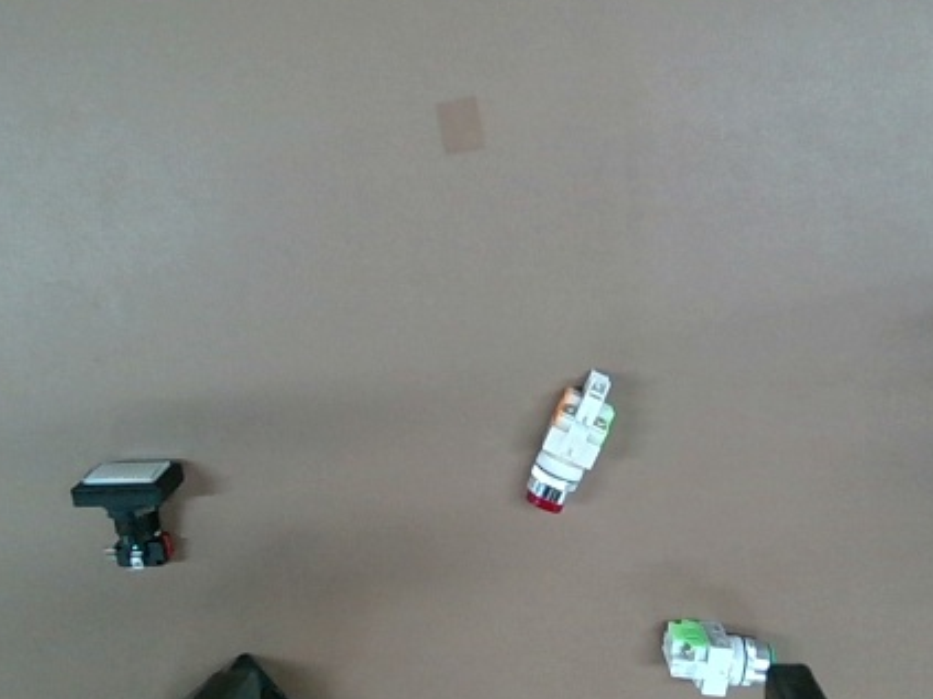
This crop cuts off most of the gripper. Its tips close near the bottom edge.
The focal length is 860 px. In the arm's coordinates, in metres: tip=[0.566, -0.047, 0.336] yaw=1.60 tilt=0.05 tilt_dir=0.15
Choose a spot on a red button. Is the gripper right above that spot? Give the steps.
Red button: at (570, 446)
Spot straight below the gripper: (550, 388)
Offset right in the image: about 0.010 m
Offset up in the image: about -0.026 m
Image right, in the arm's axes = (cos(yaw), sin(yaw)) = (cos(1.60), sin(1.60)) = (-0.029, 1.000)
Image up, in the arm's axes = (-sin(yaw), cos(yaw)) = (-1.000, -0.029)
Move = offset right * image right + offset up * image up = 0.010 * (-0.029, 1.000) + (-0.026) * (-1.000, -0.029) = (0.026, 0.011) m
New position = tip + move = (0.566, -0.047) + (0.026, 0.011) = (0.592, -0.036) m
Length of the move = sqrt(0.026^2 + 0.011^2) = 0.028 m
Lined up (within 0.02 m)? 0.028 >= 0.02, so no
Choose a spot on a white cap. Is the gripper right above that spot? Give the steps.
White cap: at (129, 499)
Spot straight below the gripper: (550, 388)
Offset right in the image: about -0.235 m
Offset up in the image: about -0.050 m
Image right, in the arm's axes = (cos(yaw), sin(yaw)) = (cos(1.60), sin(1.60)) = (-0.029, 1.000)
Image up, in the arm's axes = (-sin(yaw), cos(yaw)) = (-1.000, -0.029)
Move = offset right * image right + offset up * image up = -0.235 * (-0.029, 1.000) + (-0.050) * (-1.000, -0.029) = (0.057, -0.234) m
New position = tip + move = (0.566, -0.047) + (0.057, -0.234) = (0.623, -0.281) m
Length of the move = sqrt(0.057^2 + (-0.234)^2) = 0.241 m
Lined up (within 0.02 m)? 0.241 >= 0.02, so no
